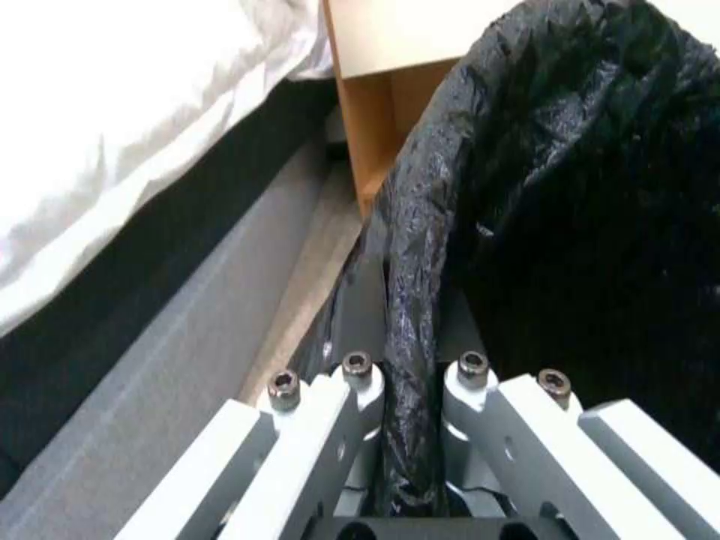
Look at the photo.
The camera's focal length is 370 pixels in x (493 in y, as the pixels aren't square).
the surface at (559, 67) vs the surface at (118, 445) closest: surface at (559, 67)
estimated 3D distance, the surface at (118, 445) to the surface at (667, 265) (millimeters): 547
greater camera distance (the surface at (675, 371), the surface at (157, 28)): surface at (157, 28)
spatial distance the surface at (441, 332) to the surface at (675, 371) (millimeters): 169
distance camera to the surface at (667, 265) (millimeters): 178
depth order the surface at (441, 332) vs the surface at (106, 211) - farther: surface at (106, 211)
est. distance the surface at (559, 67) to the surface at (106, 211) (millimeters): 441
